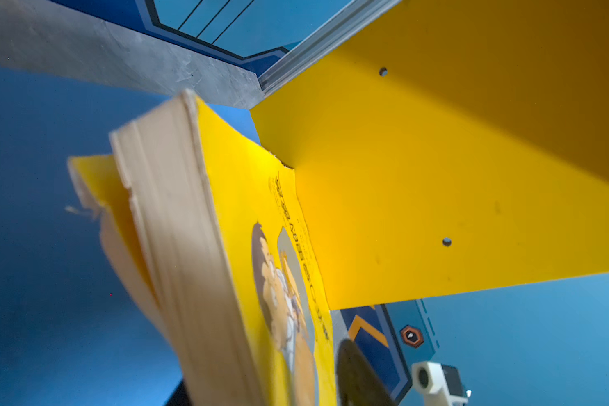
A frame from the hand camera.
In the end effector frame, the vertical misalignment between the approach axis and the yellow cartoon book is 0.06 meters up.
To bring the tool in line with the yellow cartoon book, nudge it left.
